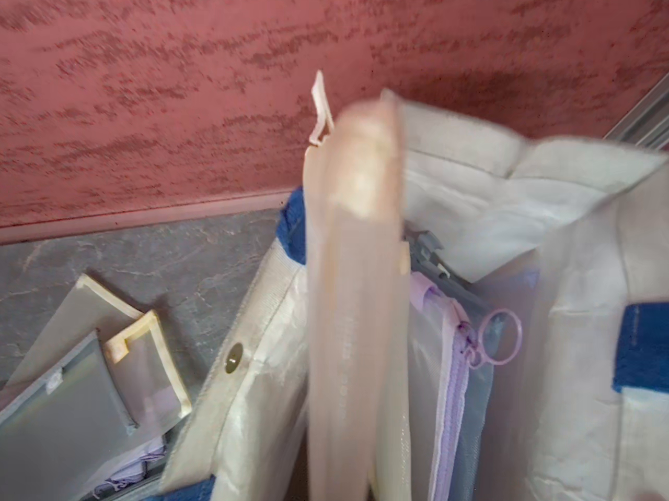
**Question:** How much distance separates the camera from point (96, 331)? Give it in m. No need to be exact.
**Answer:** About 0.39 m from the camera.

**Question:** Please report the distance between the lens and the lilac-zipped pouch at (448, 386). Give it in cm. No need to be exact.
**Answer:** Depth: 17 cm.

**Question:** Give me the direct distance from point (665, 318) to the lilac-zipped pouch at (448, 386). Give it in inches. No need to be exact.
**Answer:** Roughly 4 in.

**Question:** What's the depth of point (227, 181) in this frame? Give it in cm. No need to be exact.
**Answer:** I'd say 42 cm.

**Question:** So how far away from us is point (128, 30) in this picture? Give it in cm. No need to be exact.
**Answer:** Roughly 22 cm.

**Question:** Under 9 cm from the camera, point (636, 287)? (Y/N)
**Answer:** N

